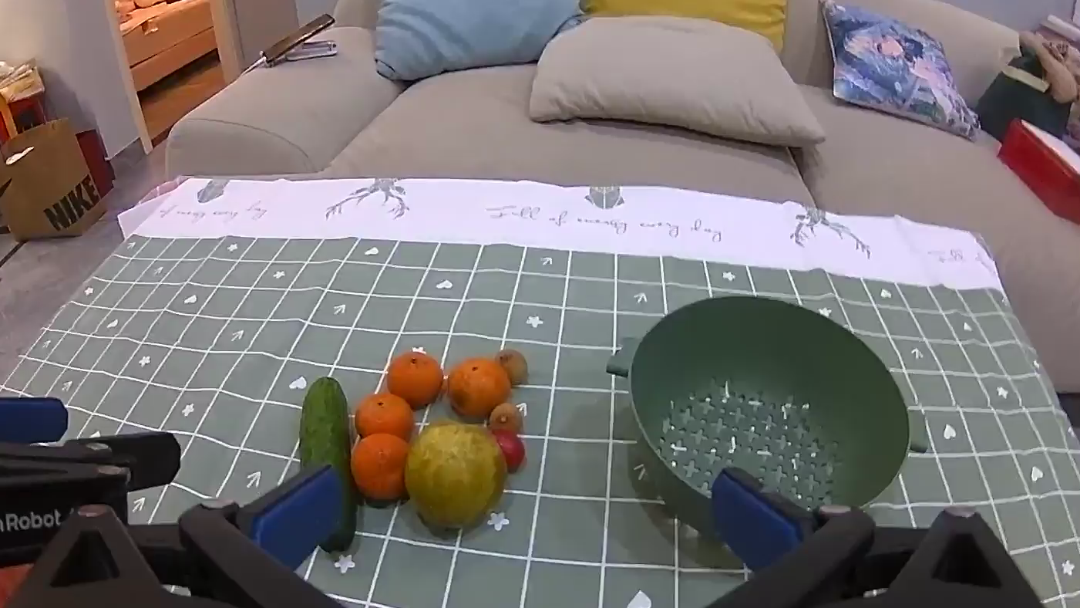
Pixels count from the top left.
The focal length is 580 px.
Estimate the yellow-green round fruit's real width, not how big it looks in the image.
It's about 2.5 inches across.
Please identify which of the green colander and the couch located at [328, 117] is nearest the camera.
Going with the green colander.
